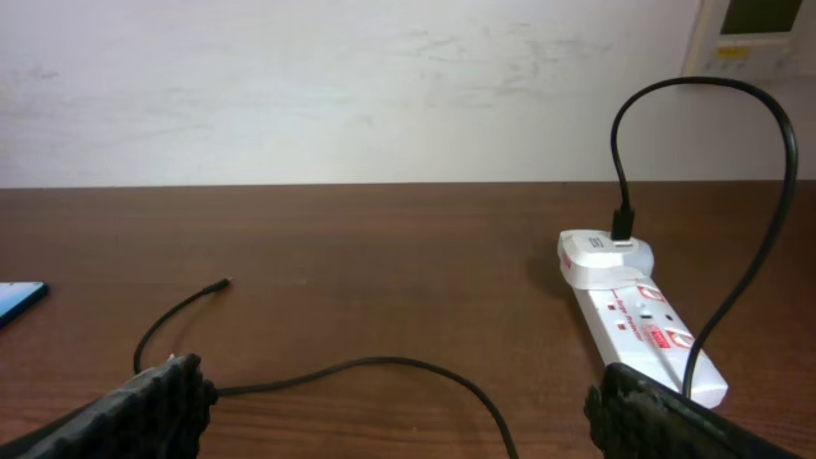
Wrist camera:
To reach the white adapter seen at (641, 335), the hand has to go right.
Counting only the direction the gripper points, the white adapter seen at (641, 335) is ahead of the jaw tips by 0.171 metres.
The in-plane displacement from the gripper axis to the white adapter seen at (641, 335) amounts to 0.173 metres to the right and 0.126 metres down.
